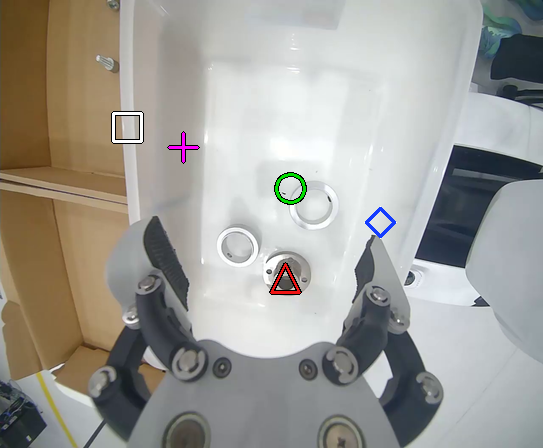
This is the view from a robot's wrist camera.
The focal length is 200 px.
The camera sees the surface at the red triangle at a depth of 22.5 centimetres.
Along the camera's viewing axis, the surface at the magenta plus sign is 18.6 centimetres out.
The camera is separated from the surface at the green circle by 21.6 centimetres.
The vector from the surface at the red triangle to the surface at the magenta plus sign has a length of 16.9 centimetres.
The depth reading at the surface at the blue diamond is 21.3 centimetres.
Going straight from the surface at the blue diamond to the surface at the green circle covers 10.2 centimetres.
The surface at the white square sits 12.7 centimetres from the camera.
